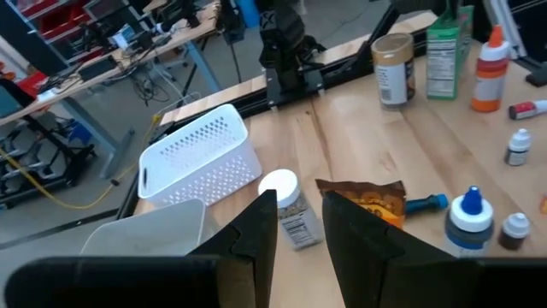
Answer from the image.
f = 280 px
Suppose the arm on whichever side of the frame is closer handles the green box near x=449, y=31. Is that the right-side arm?
Yes
If I flick the white bin near x=164, y=232 sideways toward whichever left-or-right border of the image is farthest, does it go right or left?
Right
